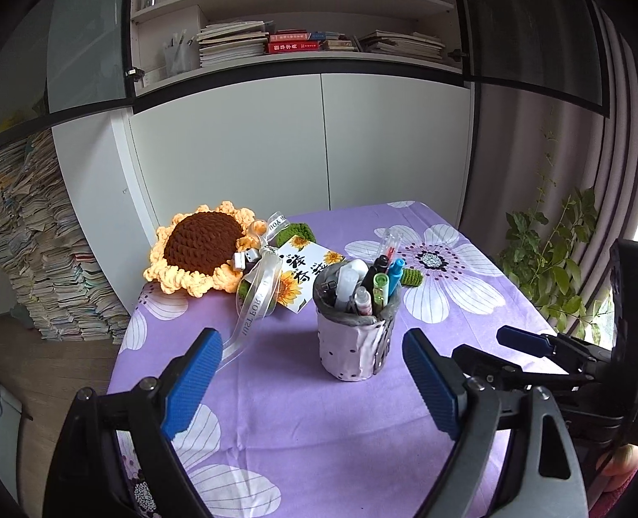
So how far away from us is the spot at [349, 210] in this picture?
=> 52.7 centimetres
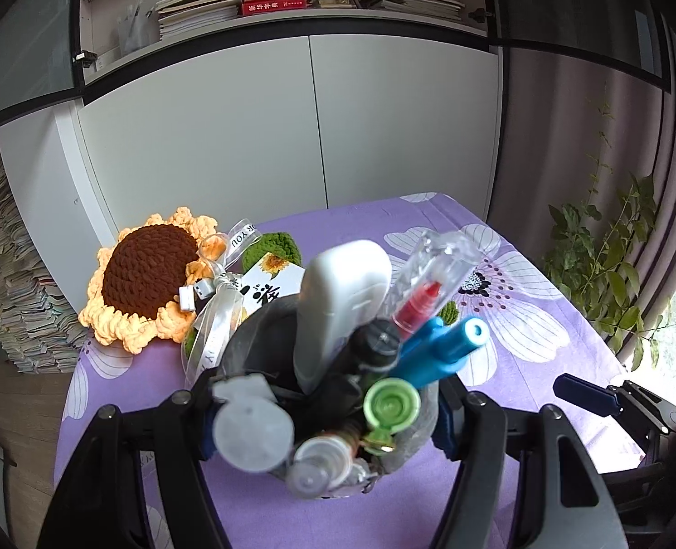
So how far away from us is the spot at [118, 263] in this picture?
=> 22.8 centimetres
